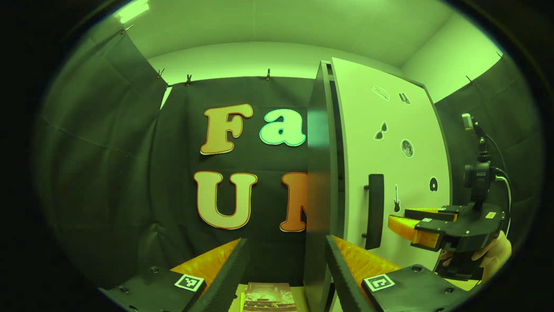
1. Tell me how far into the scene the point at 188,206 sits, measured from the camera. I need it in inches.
about 28 inches
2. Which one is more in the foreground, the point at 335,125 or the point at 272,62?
the point at 335,125
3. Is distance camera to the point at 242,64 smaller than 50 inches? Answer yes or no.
no
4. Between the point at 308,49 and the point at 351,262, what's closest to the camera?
the point at 351,262
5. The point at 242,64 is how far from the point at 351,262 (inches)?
about 87 inches
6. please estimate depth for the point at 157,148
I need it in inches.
about 30 inches
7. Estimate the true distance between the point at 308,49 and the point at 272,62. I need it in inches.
about 23 inches
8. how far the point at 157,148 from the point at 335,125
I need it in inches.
about 35 inches
